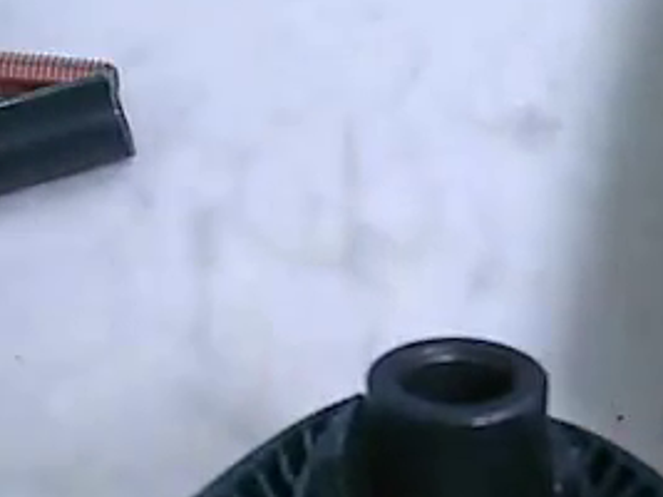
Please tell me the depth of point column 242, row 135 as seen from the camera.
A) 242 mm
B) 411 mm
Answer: A
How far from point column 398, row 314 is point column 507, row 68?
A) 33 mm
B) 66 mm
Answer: B
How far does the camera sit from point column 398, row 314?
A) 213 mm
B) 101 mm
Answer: A
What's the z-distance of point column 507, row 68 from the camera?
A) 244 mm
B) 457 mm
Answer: A
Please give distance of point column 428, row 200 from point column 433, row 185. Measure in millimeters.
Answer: 4 mm
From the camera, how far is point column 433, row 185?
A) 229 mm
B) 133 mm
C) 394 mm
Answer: A
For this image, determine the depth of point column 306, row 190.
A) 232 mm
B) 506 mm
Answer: A
